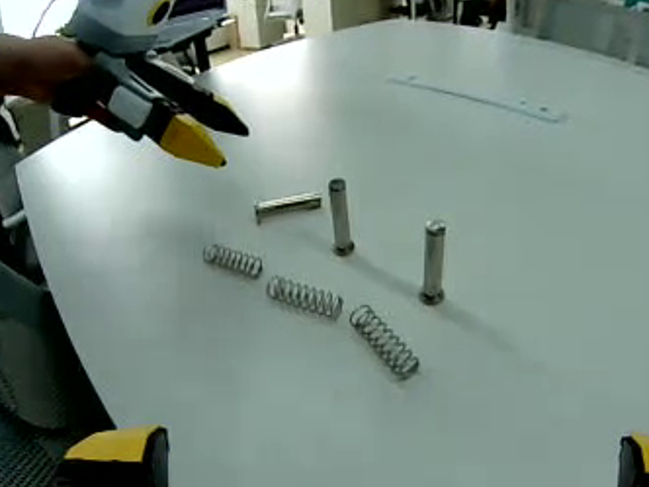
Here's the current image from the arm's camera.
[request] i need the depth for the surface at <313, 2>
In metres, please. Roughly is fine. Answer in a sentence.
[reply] The camera is separated from the surface at <313, 2> by 3.46 metres.
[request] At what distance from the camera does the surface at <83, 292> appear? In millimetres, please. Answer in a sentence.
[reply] From where the picture was taken, the surface at <83, 292> is about 311 millimetres away.
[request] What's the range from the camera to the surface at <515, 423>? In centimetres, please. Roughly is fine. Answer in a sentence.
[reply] The camera is separated from the surface at <515, 423> by 19 centimetres.
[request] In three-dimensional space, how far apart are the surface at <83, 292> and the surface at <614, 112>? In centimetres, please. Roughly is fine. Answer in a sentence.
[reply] The surface at <83, 292> and the surface at <614, 112> sit about 71 centimetres from each other.
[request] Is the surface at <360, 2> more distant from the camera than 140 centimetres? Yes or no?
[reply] Yes
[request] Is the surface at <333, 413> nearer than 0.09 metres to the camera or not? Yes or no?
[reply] No
